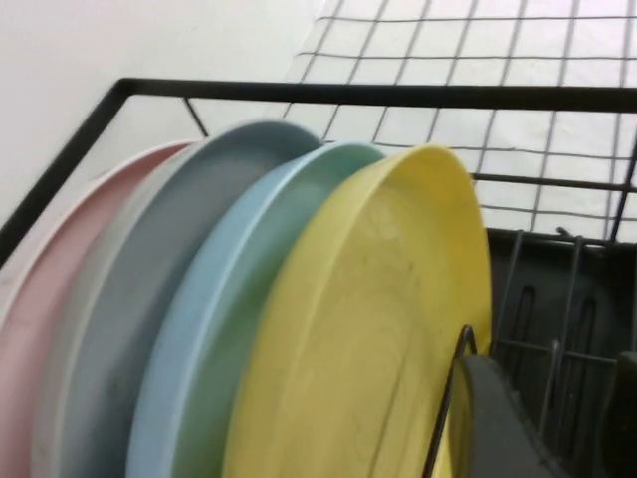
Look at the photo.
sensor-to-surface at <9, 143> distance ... 280 mm
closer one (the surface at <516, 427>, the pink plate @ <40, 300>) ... the surface at <516, 427>
